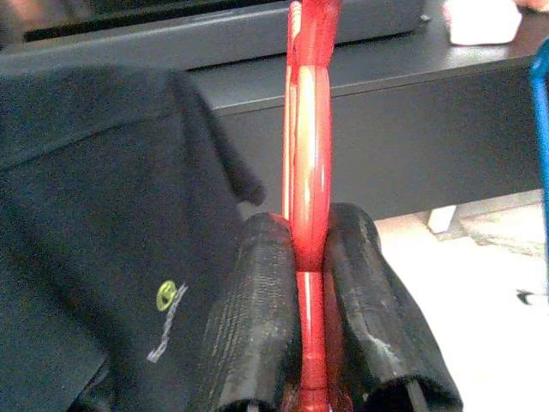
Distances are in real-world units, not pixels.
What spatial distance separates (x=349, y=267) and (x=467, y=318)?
0.93m

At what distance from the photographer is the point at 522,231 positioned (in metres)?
0.99

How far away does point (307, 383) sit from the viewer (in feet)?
0.24

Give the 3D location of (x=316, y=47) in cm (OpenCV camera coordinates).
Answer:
(0.9, -3.7, 8.3)

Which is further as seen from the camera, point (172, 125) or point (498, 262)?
point (498, 262)

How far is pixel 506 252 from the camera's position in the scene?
95.1 cm

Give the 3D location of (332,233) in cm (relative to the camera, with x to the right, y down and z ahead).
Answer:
(1.2, 0.6, 8.0)

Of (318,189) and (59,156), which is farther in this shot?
(59,156)

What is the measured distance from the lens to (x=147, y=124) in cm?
24.8

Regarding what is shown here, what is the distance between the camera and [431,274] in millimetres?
932

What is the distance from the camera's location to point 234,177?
0.38 m

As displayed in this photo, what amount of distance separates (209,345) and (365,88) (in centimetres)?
57.6

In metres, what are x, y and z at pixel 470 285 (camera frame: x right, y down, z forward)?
(0.495, 0.207, 0.896)

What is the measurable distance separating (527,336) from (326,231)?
37.51 inches

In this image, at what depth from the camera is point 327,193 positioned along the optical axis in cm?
8.0

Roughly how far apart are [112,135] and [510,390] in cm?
88.7

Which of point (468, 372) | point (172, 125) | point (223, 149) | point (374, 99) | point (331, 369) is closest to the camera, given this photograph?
point (331, 369)

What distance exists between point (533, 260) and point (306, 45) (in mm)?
1094

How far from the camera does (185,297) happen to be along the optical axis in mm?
329

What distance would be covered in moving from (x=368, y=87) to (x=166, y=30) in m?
0.37

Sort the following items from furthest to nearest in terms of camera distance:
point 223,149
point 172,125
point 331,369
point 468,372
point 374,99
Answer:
point 468,372 → point 374,99 → point 223,149 → point 172,125 → point 331,369

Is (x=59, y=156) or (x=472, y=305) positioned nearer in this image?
(x=59, y=156)

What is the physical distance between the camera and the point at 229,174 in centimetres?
37.4
